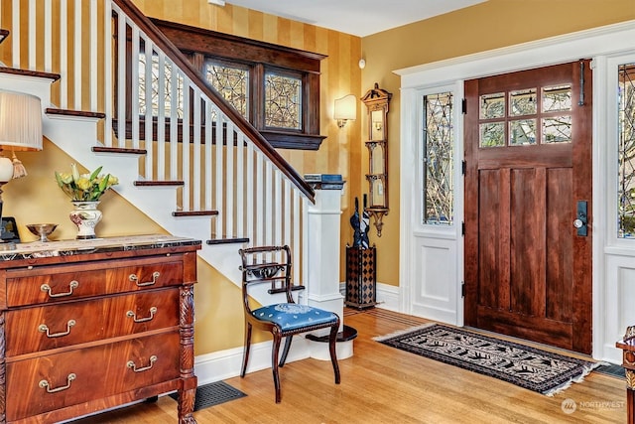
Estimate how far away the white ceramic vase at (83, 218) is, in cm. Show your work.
Opposite edges: (85, 201), (85, 239)
Real span ≈ 19.2 cm
Apparent span = 239 − 201 = 38 px
Focal length ≈ 520 px
Distance = focal length × real span / apparent span = 520 × 19.2 / 38 = 262.7 cm
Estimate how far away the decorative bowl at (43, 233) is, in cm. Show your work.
Opposite edges: (26, 226), (57, 226)
Real span ≈ 15.1 cm
Apparent span = 57 − 26 = 31 px
Distance = focal length × real span / apparent span = 520 × 15.1 / 31 = 253.3 cm
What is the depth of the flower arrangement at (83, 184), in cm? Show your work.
Opposite edges: (55, 180), (118, 180)
Real span ≈ 31.3 cm
Apparent span = 118 − 55 = 63 px
Distance = focal length × real span / apparent span = 520 × 31.3 / 63 = 258.3 cm
